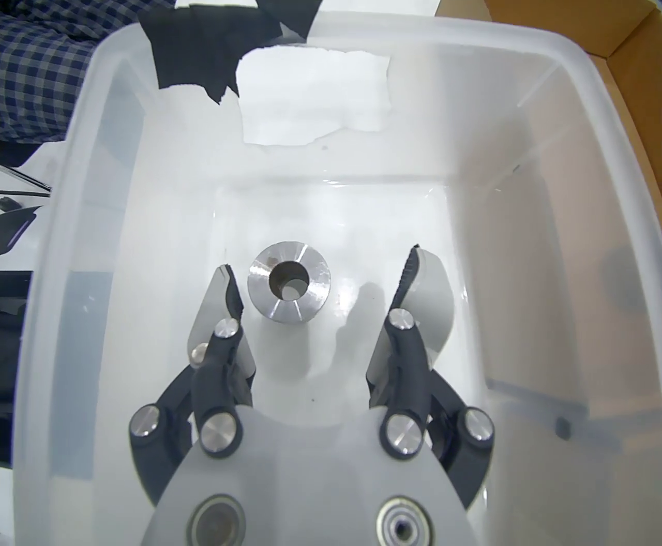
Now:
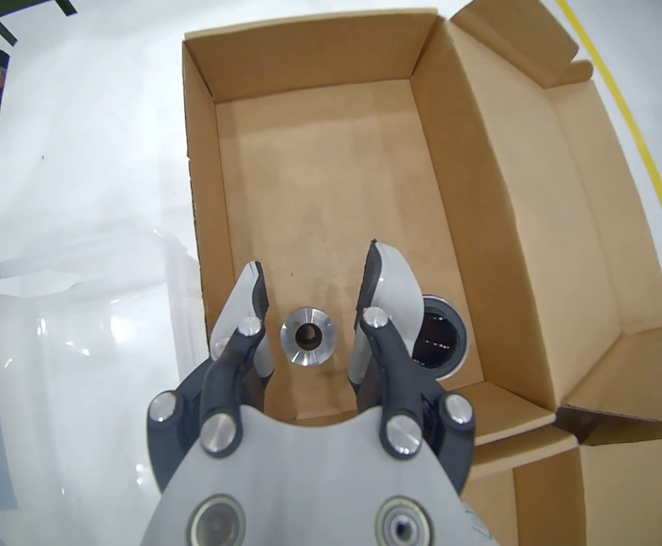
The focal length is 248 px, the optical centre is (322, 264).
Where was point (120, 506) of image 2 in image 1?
hidden
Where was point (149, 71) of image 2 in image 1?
out of view
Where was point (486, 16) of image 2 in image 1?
out of view
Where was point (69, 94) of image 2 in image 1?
out of view
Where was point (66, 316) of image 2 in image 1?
[251, 197]
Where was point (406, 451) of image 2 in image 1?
on the gripper
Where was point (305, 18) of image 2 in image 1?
out of view
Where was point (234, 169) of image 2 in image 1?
hidden
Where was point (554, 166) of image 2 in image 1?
out of view
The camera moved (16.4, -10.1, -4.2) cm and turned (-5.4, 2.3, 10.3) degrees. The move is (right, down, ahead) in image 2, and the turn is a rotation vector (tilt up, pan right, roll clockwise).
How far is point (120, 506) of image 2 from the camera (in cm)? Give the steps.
Same point in image 1: hidden, so can't triangulate
Depth by eye ≈ 19.2 cm
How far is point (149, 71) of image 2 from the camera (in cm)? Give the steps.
Same point in image 1: out of view, so can't triangulate
Depth by eye ≈ 24.9 cm
